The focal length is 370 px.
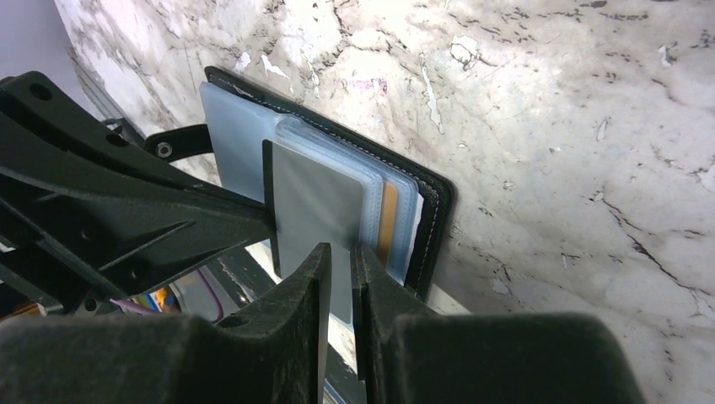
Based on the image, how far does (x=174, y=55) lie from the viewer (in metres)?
0.241

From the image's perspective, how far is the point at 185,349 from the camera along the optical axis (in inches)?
1.25

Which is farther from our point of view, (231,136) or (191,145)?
(191,145)

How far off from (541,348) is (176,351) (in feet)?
0.105

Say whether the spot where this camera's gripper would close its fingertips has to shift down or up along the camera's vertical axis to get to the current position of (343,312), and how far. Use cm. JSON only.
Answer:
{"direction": "down", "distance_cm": 3.5}

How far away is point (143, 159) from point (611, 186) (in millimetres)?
177

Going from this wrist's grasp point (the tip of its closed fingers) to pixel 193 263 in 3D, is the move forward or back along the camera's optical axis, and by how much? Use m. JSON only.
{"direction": "forward", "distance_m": 0.034}

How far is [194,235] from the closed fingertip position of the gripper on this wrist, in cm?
7.7

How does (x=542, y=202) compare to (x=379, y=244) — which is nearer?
(x=542, y=202)

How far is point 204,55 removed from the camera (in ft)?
0.680

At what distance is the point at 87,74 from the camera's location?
1.664 feet

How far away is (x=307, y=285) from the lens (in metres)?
0.096

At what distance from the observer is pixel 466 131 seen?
0.341ft

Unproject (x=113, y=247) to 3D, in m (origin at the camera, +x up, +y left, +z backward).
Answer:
(-0.020, 0.117, -0.172)

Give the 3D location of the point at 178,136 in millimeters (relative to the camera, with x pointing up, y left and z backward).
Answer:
(39, 104, -208)

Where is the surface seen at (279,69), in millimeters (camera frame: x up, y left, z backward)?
(59, 35, -159)

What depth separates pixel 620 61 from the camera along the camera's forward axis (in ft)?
0.235

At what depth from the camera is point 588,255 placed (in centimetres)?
9.3

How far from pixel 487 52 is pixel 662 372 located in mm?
92

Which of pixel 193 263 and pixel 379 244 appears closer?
pixel 379 244

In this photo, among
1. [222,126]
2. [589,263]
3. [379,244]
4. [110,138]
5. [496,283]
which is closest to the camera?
[589,263]

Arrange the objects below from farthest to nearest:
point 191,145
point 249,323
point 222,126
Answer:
point 191,145
point 222,126
point 249,323

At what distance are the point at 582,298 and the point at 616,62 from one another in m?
0.061

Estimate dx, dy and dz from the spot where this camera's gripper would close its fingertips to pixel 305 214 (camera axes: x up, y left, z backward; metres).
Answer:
(0.014, 0.018, -0.015)

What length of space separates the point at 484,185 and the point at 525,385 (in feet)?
0.273

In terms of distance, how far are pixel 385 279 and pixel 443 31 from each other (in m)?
0.069

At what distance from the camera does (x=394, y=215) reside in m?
0.131
